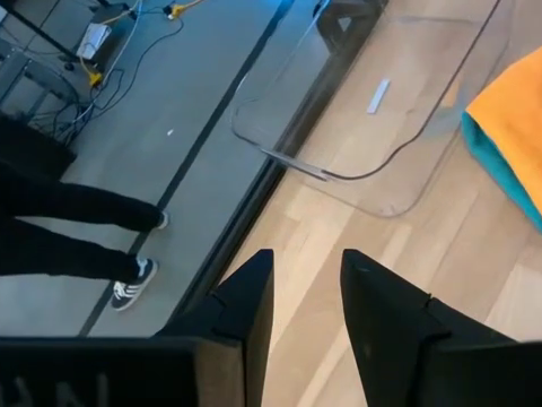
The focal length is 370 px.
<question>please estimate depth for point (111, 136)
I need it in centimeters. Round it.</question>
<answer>240 cm</answer>
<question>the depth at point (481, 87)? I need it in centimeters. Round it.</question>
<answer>34 cm</answer>
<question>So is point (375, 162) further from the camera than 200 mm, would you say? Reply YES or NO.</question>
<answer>YES</answer>
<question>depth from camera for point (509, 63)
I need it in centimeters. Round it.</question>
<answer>34 cm</answer>
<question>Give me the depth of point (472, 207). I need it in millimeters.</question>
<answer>305 mm</answer>
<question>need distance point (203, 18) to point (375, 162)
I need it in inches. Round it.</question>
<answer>94 in</answer>
